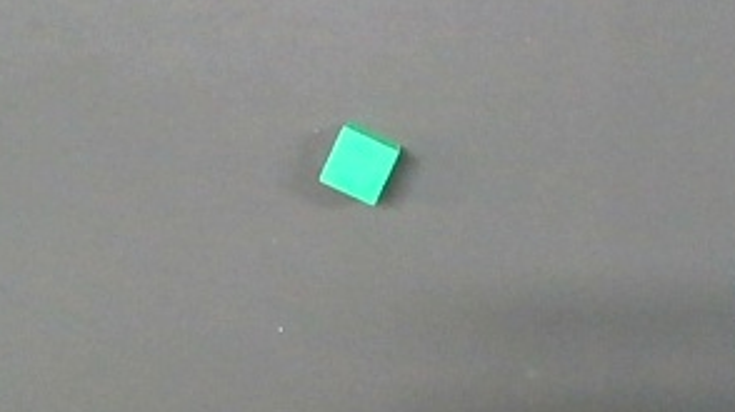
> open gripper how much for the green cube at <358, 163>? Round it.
Maybe 0.03 metres.
